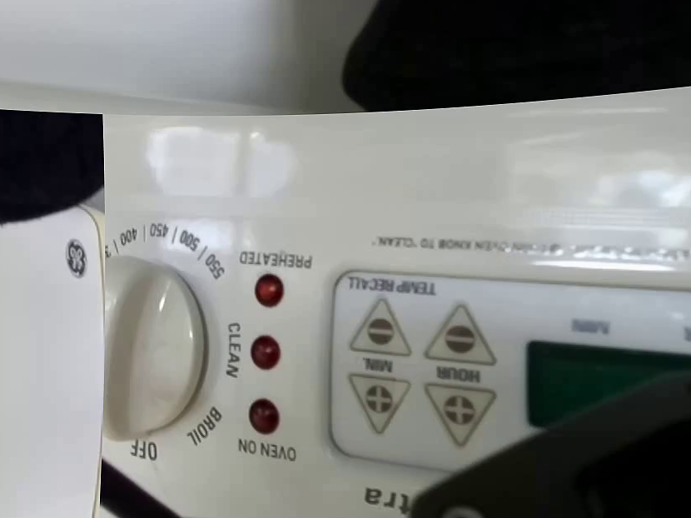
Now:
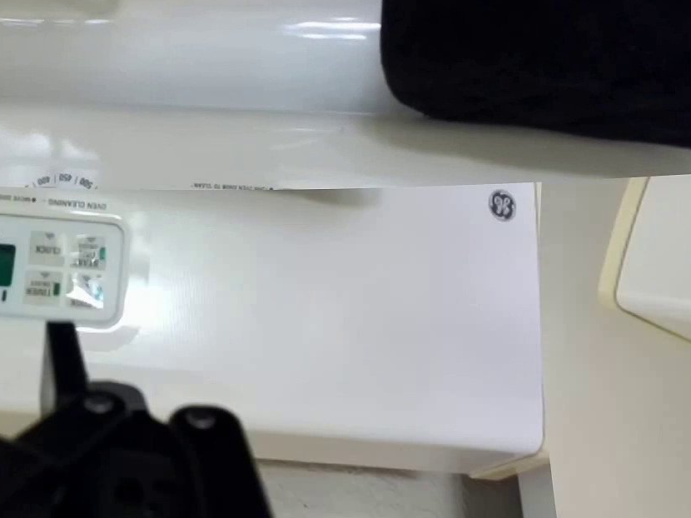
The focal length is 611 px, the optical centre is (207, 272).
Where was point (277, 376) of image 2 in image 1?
out of view
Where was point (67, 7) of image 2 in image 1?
out of view
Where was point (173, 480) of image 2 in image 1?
on the gripper
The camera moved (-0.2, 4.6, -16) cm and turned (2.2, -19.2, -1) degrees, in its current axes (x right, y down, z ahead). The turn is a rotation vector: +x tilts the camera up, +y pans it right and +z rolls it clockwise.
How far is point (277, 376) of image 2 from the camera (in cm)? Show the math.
Same point in image 1: out of view, so can't triangulate
Depth by eye ≈ 31.1 cm
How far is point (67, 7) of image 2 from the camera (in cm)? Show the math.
Same point in image 1: out of view, so can't triangulate
Depth by eye ≈ 45.3 cm
